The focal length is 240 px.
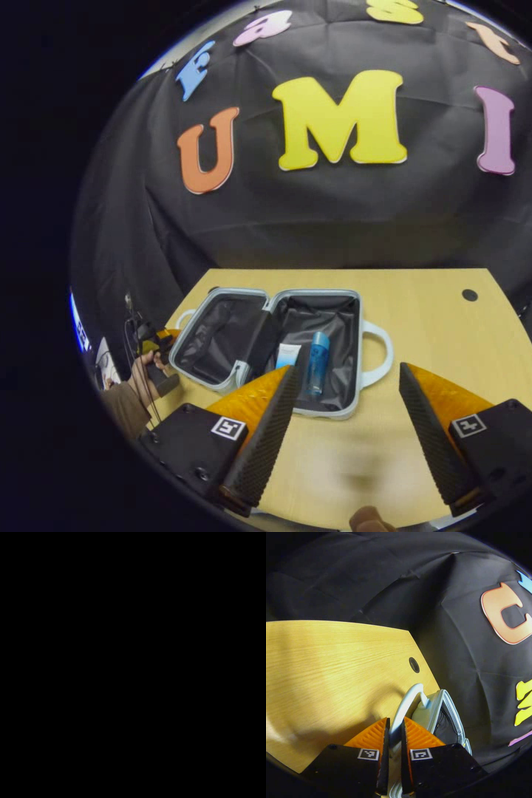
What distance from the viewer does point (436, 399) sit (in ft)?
0.24

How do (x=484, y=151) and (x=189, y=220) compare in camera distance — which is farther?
(x=189, y=220)

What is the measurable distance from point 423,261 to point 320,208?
389 mm

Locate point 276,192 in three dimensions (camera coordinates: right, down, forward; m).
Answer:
(0.022, -0.269, 0.731)

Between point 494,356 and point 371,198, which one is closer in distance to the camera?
point 494,356

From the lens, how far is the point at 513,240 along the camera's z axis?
42.8cm

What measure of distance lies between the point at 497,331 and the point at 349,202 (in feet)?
1.94

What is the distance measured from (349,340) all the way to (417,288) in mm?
303

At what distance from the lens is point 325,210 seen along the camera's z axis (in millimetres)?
677

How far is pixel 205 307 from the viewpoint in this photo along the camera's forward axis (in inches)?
26.43

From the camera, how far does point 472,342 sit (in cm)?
34.9

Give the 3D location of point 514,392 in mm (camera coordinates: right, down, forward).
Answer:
(460, 312, 189)

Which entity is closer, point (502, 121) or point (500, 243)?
point (502, 121)

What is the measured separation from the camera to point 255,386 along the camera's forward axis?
121 millimetres

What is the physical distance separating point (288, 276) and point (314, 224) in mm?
226

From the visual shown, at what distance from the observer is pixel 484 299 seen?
1.426 feet

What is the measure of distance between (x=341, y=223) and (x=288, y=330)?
394 mm

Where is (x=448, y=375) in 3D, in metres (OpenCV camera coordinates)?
(0.348, 0.266, 0.315)

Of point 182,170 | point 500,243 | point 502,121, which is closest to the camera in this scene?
point 502,121

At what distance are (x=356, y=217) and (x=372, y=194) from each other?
9.8 cm

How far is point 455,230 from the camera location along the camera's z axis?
1.691ft

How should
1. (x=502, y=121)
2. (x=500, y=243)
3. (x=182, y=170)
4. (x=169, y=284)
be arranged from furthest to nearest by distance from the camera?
(x=169, y=284)
(x=182, y=170)
(x=500, y=243)
(x=502, y=121)

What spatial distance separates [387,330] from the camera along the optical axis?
485 millimetres
